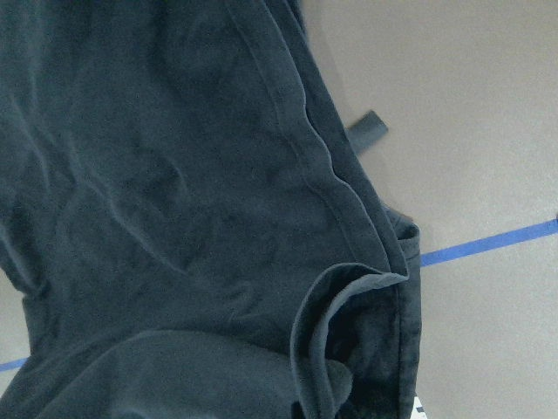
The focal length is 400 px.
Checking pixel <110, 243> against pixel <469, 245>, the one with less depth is pixel <469, 245>.
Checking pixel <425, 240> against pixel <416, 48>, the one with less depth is pixel <416, 48>.
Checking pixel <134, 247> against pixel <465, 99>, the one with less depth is pixel <465, 99>.
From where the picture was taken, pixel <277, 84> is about 241mm away.
